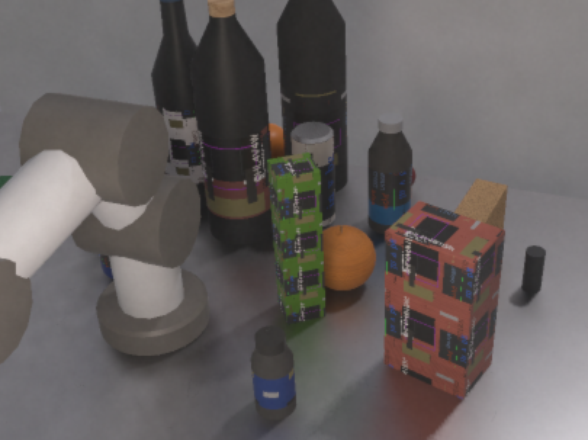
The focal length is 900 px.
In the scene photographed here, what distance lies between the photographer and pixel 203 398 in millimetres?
941

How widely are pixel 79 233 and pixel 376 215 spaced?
0.393 metres

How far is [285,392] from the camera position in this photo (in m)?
0.894

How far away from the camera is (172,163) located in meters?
1.204

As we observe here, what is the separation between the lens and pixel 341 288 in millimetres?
1050

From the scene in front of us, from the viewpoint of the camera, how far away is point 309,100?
1164 mm

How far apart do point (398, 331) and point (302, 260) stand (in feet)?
0.439

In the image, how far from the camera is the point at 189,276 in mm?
1055

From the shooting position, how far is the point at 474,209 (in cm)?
104.1

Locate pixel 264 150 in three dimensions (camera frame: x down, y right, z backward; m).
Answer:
(-0.085, -0.035, -1.107)

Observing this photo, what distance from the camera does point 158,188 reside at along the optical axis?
918 millimetres

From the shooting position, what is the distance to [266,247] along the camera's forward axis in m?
1.154

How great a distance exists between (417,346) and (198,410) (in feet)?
0.769

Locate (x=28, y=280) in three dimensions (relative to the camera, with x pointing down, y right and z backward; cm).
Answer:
(5.5, -23.8, -81.9)

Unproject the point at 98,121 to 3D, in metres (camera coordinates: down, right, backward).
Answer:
(-0.089, -0.177, -0.822)
